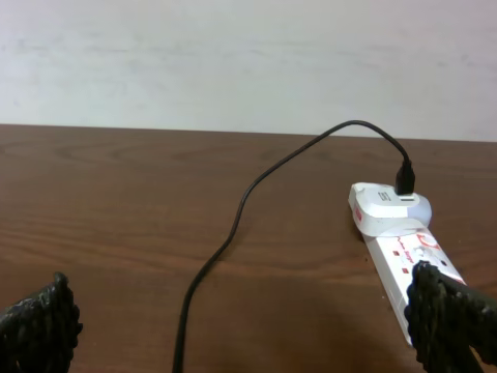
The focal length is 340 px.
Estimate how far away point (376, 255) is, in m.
0.33
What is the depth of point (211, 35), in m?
0.54
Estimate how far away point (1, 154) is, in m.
0.54
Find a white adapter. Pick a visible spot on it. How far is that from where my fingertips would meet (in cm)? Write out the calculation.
Where the fingertips would meet: pixel (233, 308), depth ≈ 9.5 cm
White adapter: pixel (392, 216), depth ≈ 31.9 cm
Ahead = object depth - fingertip depth = 31.9 - 9.5 = 22.4 cm
Right of the fingertips ≈ 15.1 cm
Down from the fingertips ≈ -0.5 cm
Straight-line distance = sqrt(ahead^2 + right^2 + down^2) = sqrt(22.4^2 + 15.1^2 + (-0.5)^2) = 27.0 cm
